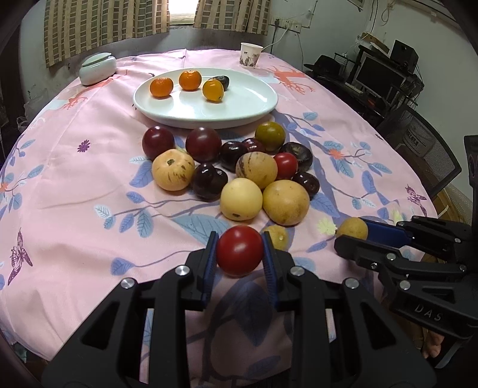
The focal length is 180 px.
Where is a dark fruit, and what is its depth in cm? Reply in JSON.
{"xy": [208, 181], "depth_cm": 16.2}
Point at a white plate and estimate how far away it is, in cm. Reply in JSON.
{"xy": [248, 98], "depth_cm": 32.6}
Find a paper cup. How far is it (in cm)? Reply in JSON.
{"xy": [249, 51], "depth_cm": 44.9}
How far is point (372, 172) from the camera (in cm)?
24.7
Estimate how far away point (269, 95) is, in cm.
31.3
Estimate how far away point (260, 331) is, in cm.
9.6
